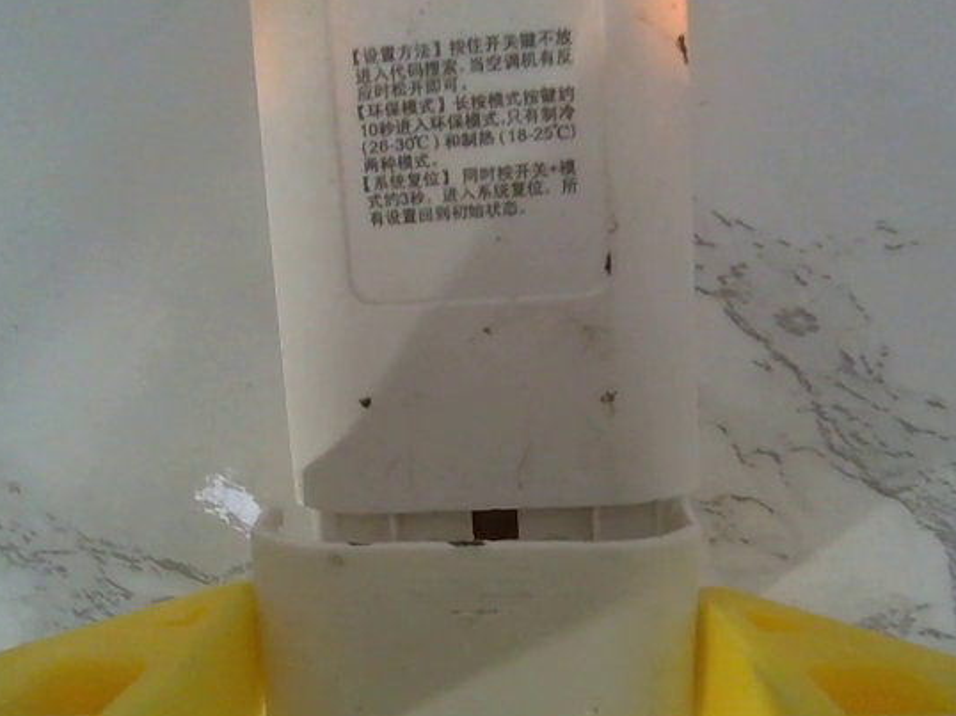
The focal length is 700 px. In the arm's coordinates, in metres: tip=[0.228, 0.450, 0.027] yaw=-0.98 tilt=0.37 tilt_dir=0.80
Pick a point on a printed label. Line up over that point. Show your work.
Printed label: pixel (470, 114)
Spot straight below the gripper: (476, 620)
Gap right in the picture ≈ 0.000 m
Gap up in the picture ≈ 0.064 m
Picture right, in the arm's axes = (cos(yaw), sin(yaw)) = (cos(-0.98), sin(-0.98)) = (0.557, -0.830)
Picture up, in the arm's axes = (-sin(yaw), cos(yaw)) = (0.830, 0.557)
Move = gap right × picture right + gap up × picture up = 0.000 × (0.557, -0.830) + 0.064 × (0.830, 0.557) = (0.053, 0.036) m
New position = tip + move = (0.228, 0.450) + (0.053, 0.036) = (0.281, 0.486) m
Distance to move = √(0.053² + 0.036²) = 0.064 m
Already lined up (within 0.02 m)? 0.064 ≥ 0.02, so no
